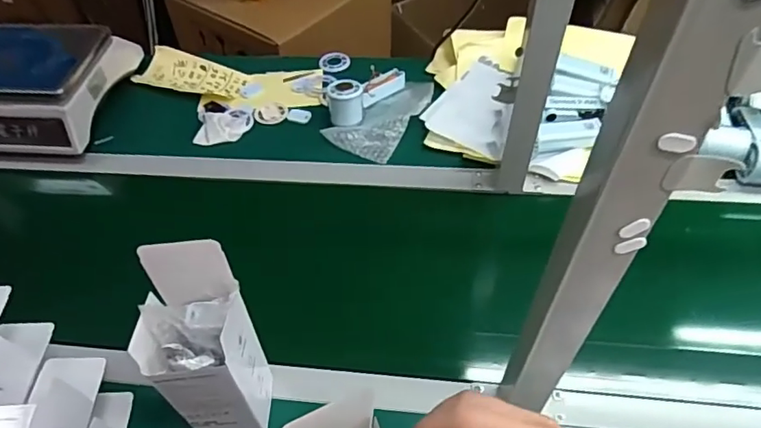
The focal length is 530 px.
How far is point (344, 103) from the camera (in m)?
0.834
